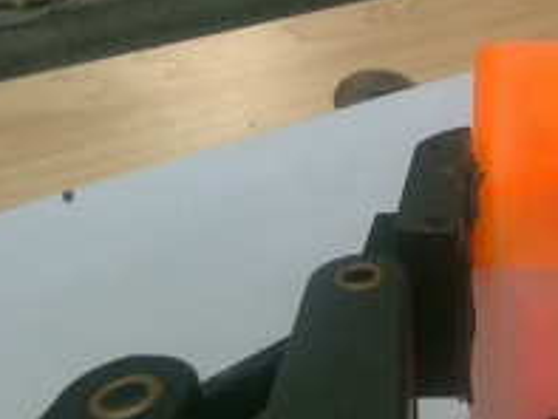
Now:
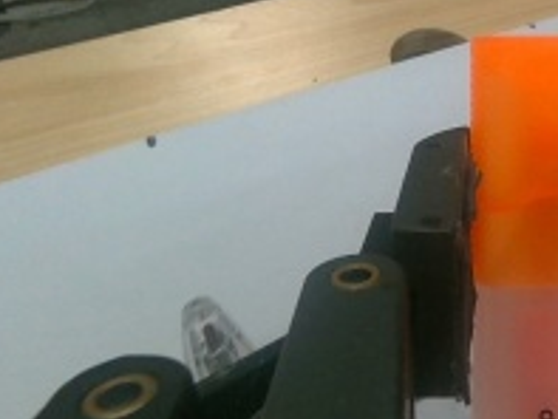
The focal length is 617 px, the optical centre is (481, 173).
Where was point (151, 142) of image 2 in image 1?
[68, 197]
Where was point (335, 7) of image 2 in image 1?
[279, 45]
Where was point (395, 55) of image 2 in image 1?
[339, 98]
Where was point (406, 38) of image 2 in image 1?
[352, 79]
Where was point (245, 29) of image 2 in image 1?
[182, 68]
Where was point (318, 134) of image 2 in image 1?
[250, 187]
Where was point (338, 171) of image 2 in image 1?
[269, 228]
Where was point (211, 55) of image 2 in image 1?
[144, 96]
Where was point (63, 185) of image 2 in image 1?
out of view
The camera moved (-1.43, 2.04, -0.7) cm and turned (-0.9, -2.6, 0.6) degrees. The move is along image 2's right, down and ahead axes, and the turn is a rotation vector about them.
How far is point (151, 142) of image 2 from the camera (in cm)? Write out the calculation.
In image 1: (68, 197)
Lens distortion: small
Corrected for the turn = (68, 197) rotated by (0.9, 2.6, -0.6) degrees = (108, 191)
Disparity in y = 191 - 142 = 49 px
Pixels from centre = 191 - 173 = 18 px
Depth = (focal length * move down - pixels from centre * move ahead) / disparity = (617 * 2.04 - 18 * (-0.7)) / 49 = (1258.68 - (-12.6)) / 49 = 1271.28 / 49 = 25.9 cm
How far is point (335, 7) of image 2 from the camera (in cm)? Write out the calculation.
In image 1: (279, 45)
Lens distortion: small
Corrected for the turn = (279, 45) rotated by (0.9, 2.6, -0.6) degrees = (308, 39)
Disparity in y = 39 - 7 = 32 px
Pixels from centre = 39 - 173 = -134 px
Depth = (focal length * move down - pixels from centre * move ahead) / disparity = (617 * 2.04 - (-134) * (-0.7)) / 32 = (1258.68 - 93.8) / 32 = 1164.88 / 32 = 36.4 cm
